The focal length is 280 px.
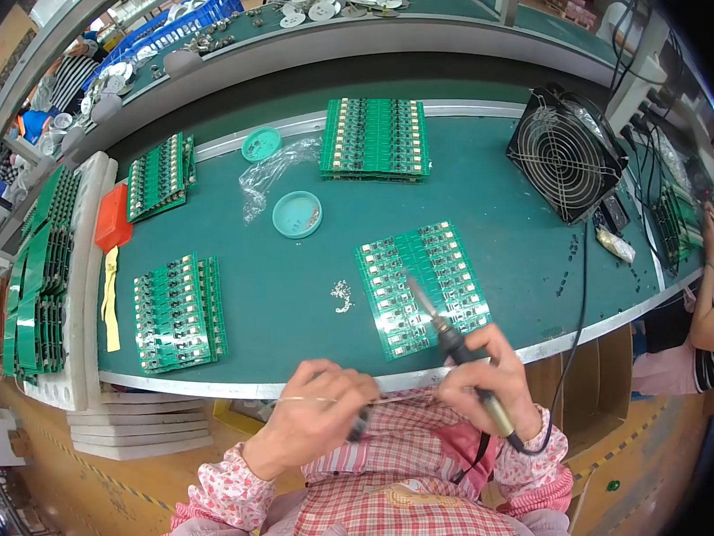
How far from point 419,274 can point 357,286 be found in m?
0.074

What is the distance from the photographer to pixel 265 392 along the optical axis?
0.295 meters

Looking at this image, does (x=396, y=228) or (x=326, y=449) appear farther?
(x=396, y=228)

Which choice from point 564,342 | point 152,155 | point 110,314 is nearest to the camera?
point 564,342

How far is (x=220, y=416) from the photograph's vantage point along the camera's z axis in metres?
0.815

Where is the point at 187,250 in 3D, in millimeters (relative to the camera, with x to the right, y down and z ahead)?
(-255, -28, 358)

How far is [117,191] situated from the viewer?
363 mm

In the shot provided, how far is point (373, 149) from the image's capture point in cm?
34.2

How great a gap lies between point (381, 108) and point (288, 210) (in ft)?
0.687

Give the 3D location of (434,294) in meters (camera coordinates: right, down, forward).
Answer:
(0.092, 0.031, 0.317)

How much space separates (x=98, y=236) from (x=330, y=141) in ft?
1.505

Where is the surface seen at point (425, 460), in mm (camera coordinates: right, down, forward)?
(111, 288, 333)

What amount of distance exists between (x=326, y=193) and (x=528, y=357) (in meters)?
0.342

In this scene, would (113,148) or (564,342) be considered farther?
(113,148)

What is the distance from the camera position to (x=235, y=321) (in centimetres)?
32.7

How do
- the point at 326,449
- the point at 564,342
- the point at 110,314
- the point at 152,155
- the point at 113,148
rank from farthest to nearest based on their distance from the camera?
the point at 113,148
the point at 152,155
the point at 110,314
the point at 564,342
the point at 326,449

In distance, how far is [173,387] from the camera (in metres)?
0.297

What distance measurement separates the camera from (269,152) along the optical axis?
0.390 meters

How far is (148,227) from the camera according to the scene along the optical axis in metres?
0.380

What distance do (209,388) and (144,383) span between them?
0.138 m

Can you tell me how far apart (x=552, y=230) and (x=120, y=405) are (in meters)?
1.137

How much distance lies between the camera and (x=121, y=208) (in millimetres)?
362
